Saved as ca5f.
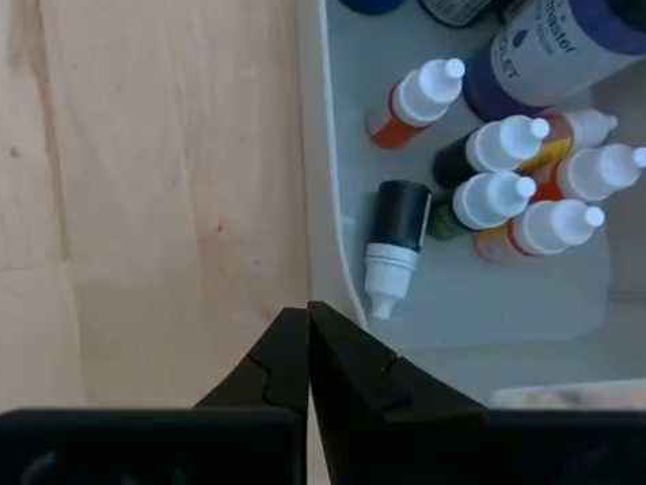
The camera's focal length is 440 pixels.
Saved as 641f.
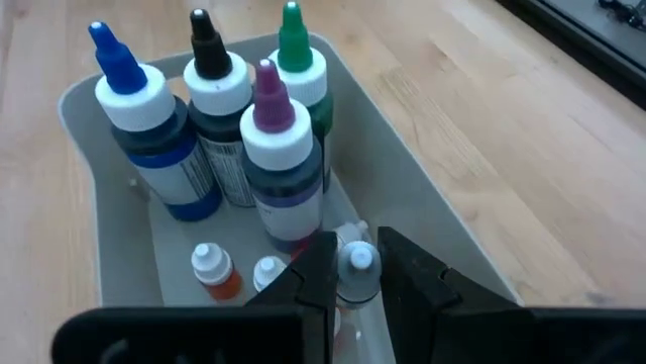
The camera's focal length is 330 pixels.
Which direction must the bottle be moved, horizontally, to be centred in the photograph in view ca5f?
left
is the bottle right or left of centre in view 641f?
left
